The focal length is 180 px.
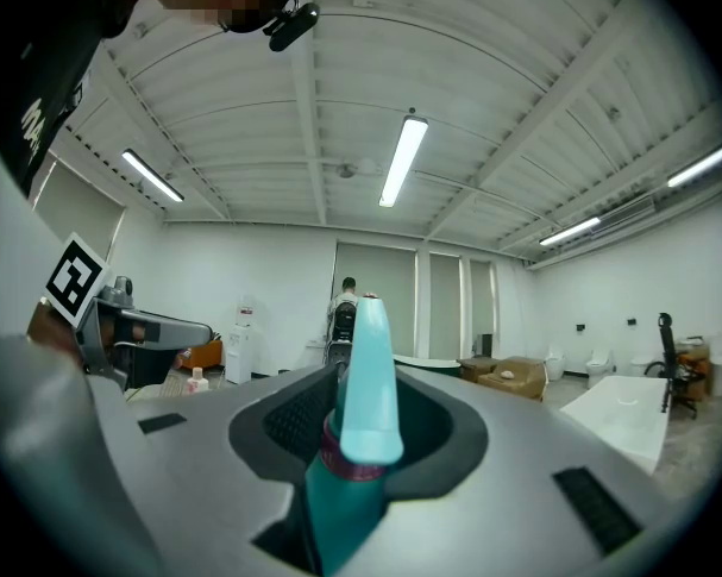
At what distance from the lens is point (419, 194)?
226.0 cm

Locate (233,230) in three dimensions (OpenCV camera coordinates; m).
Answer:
(-2.470, -1.102, 2.967)

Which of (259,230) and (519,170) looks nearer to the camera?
(519,170)

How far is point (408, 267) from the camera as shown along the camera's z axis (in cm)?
331.2

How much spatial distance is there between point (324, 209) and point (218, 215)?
221.3 cm

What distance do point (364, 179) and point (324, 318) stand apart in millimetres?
2160

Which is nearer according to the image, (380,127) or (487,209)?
(380,127)

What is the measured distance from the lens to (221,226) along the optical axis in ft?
9.690

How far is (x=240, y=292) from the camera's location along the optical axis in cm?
281.1

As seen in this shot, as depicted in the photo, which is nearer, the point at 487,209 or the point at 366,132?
the point at 366,132

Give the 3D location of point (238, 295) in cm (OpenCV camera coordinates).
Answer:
(-212.8, 14.2, 279.4)

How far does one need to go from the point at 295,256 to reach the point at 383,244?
1.608m

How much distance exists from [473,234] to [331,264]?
9.267ft

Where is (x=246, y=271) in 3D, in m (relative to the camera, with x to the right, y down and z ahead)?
(-2.020, -0.278, 2.876)

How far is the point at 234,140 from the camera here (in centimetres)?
138.8

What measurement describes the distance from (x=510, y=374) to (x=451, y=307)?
5.286 feet

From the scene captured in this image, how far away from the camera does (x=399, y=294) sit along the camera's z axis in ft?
10.529

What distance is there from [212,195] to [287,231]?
1435 mm

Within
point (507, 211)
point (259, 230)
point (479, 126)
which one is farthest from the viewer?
point (259, 230)

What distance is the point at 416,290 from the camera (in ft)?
10.560

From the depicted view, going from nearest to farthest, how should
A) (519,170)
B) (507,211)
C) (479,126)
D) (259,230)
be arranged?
(479,126)
(519,170)
(507,211)
(259,230)

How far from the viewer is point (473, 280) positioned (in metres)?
3.341

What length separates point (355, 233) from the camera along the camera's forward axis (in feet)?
10.571
